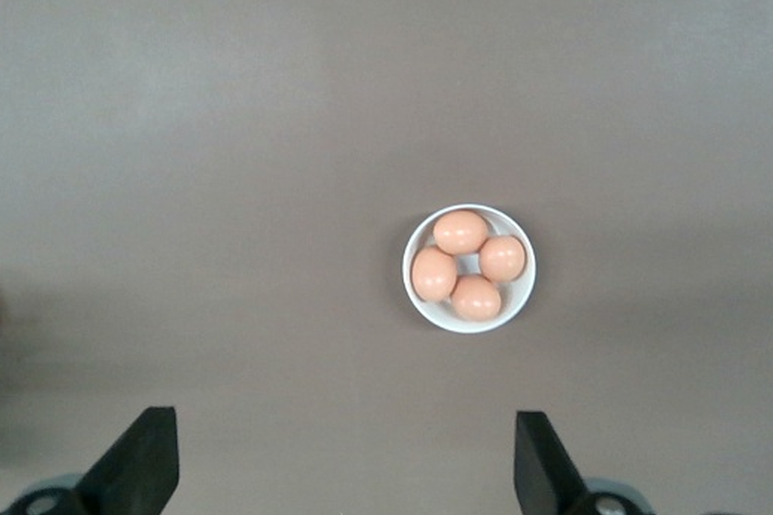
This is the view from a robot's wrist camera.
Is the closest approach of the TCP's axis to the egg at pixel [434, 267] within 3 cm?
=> No
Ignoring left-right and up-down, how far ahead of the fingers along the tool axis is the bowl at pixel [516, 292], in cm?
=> Looks like 36.2 cm.
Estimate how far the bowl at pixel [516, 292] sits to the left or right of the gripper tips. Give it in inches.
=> From here, 5.2 in right.
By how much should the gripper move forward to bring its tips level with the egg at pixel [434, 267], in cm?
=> About 35.6 cm, forward only.
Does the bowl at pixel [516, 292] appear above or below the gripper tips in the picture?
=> The bowl at pixel [516, 292] appears above the gripper tips in the picture.
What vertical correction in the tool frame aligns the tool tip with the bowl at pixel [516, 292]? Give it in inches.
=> The gripper should go 2.2 in down.
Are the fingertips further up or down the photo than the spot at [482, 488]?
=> The fingertips are further up in the photo.
